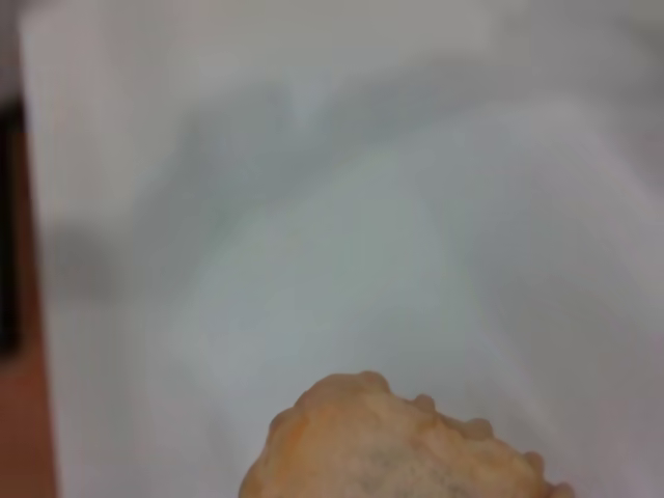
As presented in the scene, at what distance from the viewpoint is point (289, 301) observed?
34.8cm

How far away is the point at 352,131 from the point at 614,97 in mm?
159

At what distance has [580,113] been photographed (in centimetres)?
37.5

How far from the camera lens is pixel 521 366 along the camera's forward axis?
298 millimetres

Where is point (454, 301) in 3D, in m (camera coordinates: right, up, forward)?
(0.060, -0.026, 0.325)

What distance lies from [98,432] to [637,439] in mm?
261

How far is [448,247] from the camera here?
344 millimetres

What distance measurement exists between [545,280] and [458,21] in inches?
8.53

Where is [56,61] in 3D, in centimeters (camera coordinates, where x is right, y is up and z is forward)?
(-23.4, 15.6, 52.5)

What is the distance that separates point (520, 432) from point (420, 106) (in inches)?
8.52

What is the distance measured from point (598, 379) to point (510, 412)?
0.04 meters

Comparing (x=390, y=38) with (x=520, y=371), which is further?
(x=390, y=38)

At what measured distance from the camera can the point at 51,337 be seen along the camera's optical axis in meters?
0.37

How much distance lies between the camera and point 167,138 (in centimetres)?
44.5

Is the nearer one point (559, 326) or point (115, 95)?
point (559, 326)

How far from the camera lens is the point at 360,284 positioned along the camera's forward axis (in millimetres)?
343

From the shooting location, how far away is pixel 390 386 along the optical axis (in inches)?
12.11

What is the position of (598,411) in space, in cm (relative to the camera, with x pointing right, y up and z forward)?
(11.4, -7.1, 27.9)

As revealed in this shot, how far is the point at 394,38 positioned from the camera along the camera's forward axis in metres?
0.45
